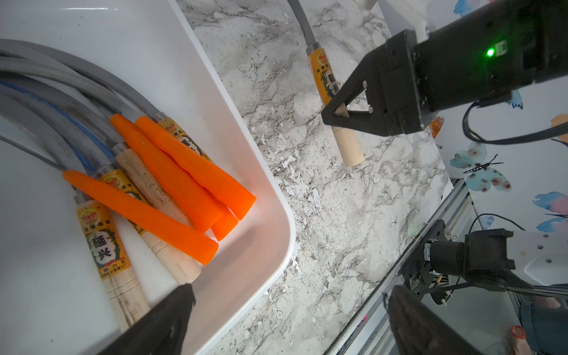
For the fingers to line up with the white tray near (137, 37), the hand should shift 0.180 metres to the left.
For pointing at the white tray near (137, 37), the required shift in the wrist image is up.
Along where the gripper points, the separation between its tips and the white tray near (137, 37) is 0.225 metres.
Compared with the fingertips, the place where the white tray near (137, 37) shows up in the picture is higher.
